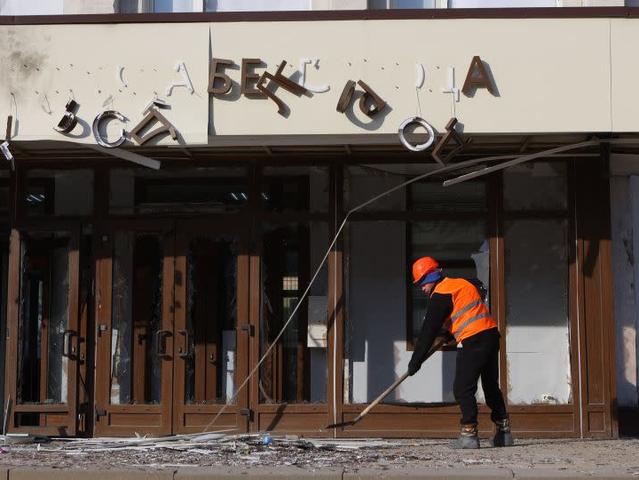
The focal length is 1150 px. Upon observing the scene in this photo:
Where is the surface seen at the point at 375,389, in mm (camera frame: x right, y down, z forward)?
(563, 1495, 11493)

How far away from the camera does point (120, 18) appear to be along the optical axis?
10558 millimetres

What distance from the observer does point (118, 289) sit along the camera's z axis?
38.7 ft

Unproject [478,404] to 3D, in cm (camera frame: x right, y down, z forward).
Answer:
(157, 162, 1132)

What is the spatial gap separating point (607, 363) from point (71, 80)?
5.73m

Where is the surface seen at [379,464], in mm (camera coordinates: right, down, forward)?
(463, 1733, 8893)

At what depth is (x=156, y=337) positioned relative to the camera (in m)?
11.7

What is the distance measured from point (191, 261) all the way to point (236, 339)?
2.99ft

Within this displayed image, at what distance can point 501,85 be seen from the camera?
10.2m

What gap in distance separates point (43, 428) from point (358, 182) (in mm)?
4012

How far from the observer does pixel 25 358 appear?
11714 millimetres

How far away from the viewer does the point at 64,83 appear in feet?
34.4

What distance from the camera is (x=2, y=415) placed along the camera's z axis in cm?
1286

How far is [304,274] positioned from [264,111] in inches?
78.7

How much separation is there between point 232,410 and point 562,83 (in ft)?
14.7

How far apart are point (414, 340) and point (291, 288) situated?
1.34 m

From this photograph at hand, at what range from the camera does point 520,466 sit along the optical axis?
8.73 m

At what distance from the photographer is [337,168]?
11.6m
